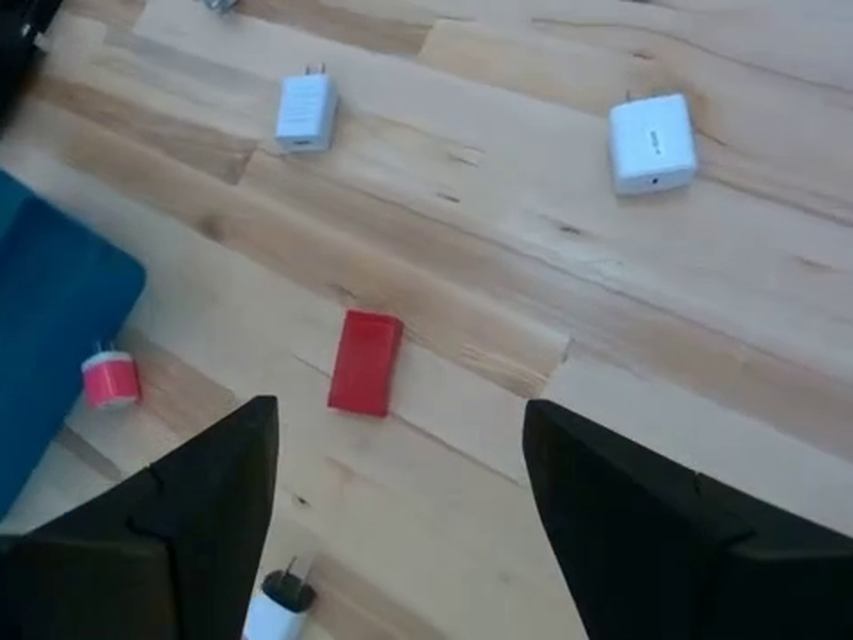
Prompt: If the robot exchanged the positions of the red block @ (370,336) and the small white block @ (651,123), would the red block @ (370,336) appear on the right or left of the small white block @ (651,123)?
Response: Right

Prompt: Always grabbing the leftmost remaining item in view, which of the small white block @ (651,123) or the red block @ (370,336) gets picked second?
Response: The small white block

Prompt: Ranking the objects by how close they appear to the image's bottom edge, closest first, does the red block @ (370,336) rank above the small white block @ (651,123)?
Response: Yes

